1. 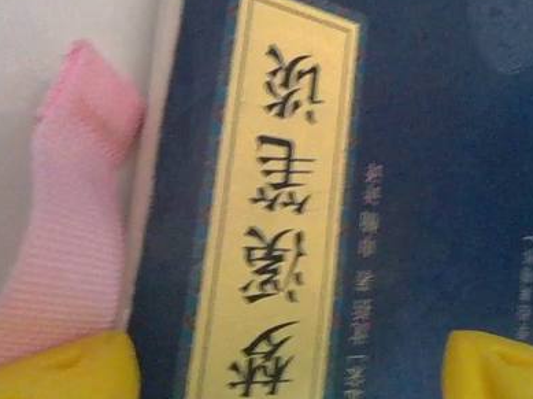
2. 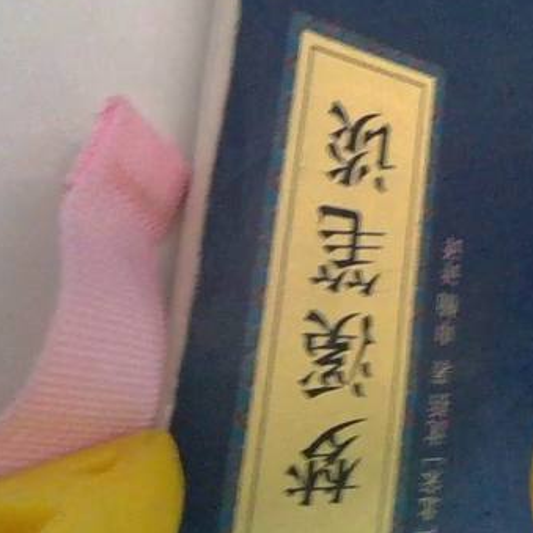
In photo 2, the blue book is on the right.
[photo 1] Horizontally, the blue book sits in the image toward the right.
